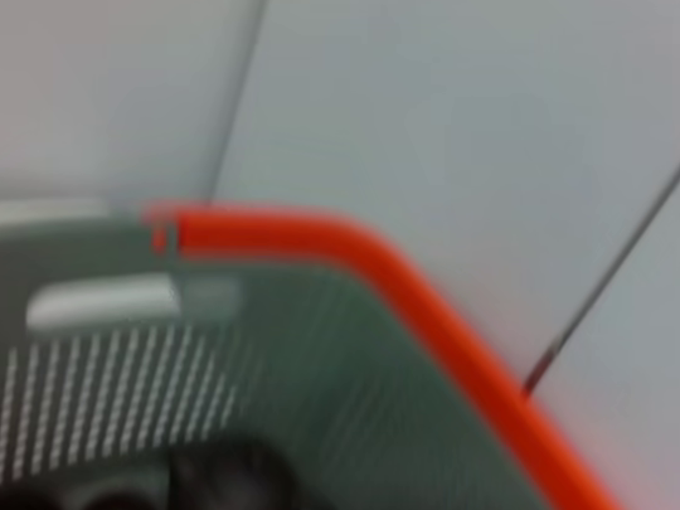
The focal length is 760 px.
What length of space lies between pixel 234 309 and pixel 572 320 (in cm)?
17.8

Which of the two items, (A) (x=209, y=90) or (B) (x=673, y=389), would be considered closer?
(B) (x=673, y=389)

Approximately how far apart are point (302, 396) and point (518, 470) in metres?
0.159

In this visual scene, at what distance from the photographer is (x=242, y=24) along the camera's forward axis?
634mm

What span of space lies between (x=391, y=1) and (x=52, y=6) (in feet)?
0.826

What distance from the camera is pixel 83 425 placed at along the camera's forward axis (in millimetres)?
422

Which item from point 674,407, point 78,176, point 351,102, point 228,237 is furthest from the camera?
point 78,176

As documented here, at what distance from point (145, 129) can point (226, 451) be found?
328 millimetres

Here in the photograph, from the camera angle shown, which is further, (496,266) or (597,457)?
(496,266)

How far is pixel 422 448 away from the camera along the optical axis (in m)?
0.403

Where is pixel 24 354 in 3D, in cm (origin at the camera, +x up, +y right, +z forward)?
(-4.8, -15.0, 36.9)

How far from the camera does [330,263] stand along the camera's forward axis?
16.40 inches

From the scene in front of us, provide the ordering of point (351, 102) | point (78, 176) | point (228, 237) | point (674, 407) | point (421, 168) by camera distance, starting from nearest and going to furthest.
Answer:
point (674, 407), point (228, 237), point (421, 168), point (351, 102), point (78, 176)

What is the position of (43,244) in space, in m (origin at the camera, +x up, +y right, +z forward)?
(0.004, -0.128, 0.336)

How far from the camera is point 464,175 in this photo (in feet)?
1.377

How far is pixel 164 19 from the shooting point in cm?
60.3

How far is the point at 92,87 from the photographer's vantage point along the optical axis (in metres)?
0.614

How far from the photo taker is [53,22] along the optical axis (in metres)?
0.565

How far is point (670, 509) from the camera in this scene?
31.8cm

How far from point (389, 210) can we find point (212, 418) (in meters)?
0.168

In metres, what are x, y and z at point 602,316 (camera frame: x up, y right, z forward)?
(-0.028, 0.118, 0.343)

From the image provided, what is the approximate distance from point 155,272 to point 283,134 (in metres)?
0.238

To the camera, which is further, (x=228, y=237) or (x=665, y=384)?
(x=228, y=237)
